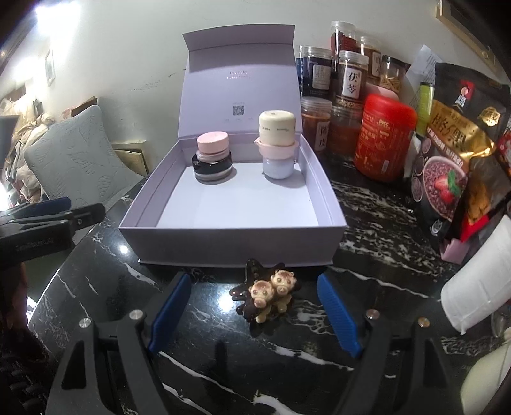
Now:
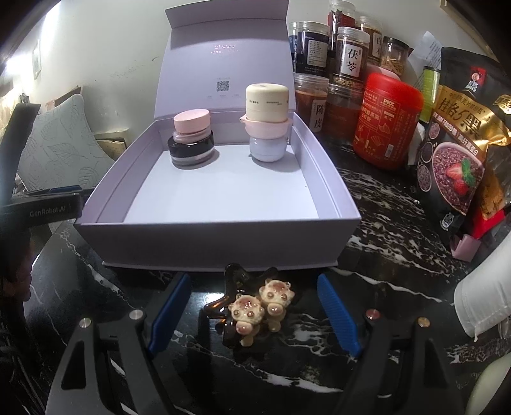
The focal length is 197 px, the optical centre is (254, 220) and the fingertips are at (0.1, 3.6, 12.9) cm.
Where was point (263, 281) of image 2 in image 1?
[273, 271]
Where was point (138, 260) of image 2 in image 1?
[173, 258]
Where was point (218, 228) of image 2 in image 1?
[236, 233]
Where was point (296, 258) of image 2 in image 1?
[299, 256]
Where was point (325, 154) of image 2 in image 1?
[324, 173]
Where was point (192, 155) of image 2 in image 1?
[214, 172]
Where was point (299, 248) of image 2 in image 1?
[300, 248]
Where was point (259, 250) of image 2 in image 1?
[270, 250]
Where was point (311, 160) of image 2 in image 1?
[313, 178]
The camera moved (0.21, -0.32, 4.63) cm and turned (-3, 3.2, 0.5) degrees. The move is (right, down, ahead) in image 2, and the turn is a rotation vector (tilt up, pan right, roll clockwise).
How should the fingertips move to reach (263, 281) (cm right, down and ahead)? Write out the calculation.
In image 1: (273, 271)
Lens distortion: small
Corrected for the turn = (273, 271) rotated by (3, -3.2, -0.5) degrees = (262, 260)
Shift in y = 260 − 281 = -21 px
Pixels from centre = 260 − 220 = 40 px
Depth = (focal length × move down − pixels from centre × move ahead) / shift = (197 × (-0.32) − 40 × 4.63) / (-21) = (-63.04 − 185.2) / (-21) = -248.24 / (-21) = 11.8 cm
Right of the camera = (x − centre x) × depth / focal length = (263 − 254) × 11.8 / 197 = 0.5 cm
Down from the camera = (y − centre y) × depth / focal length = (281 − 220) × 11.8 / 197 = 3.7 cm
From the fingertips = (right, down, depth) − fingertips = (0.5, 3.7, 11.8) − (0.1, 3.6, 12.9) = (0.4, 0.1, -1.1) cm
Is that point where the fingertips would close? yes
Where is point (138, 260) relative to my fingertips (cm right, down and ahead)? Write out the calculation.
In image 1: (173, 258)
Lens distortion: too large to triangulate
Depth ≈ 14.3 cm
Right of the camera ≈ -9.8 cm
Down from the camera ≈ 3.4 cm
From the fingertips = (right, down, depth) − fingertips = (-9.8, 3.4, 14.3) − (0.1, 3.6, 12.9) = (-9.9, -0.2, 1.4) cm
Is that point where the fingertips would close? no
